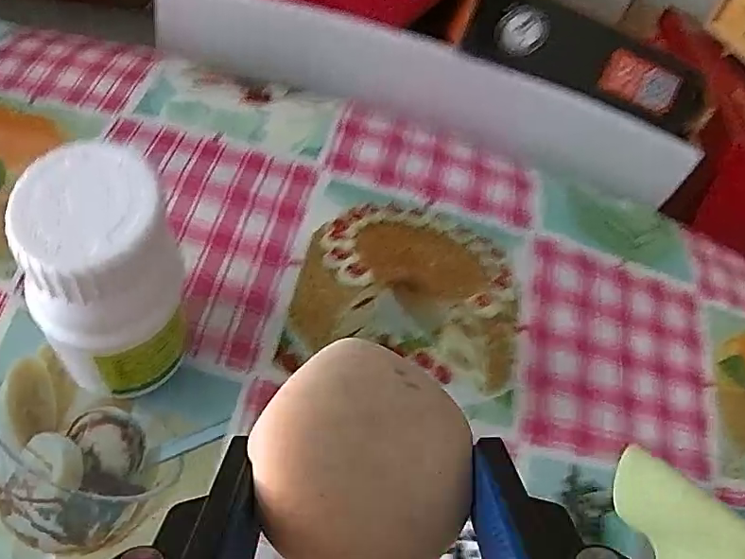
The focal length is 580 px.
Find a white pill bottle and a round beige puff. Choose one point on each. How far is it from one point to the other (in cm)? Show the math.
White pill bottle: at (93, 246), depth ~ 15.0 cm
Round beige puff: at (361, 446), depth ~ 10.3 cm
Offset across the image ~ 8.6 cm
Depth offset = 15.0 - 10.3 = 4.7 cm
Total distance = sqrt(offset across the image**2 + depth offset**2) = sqrt(8.6**2 + 4.7**2) = 9.8 cm
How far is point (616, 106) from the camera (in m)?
0.36
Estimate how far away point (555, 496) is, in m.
0.24
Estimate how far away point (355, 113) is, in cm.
34.0
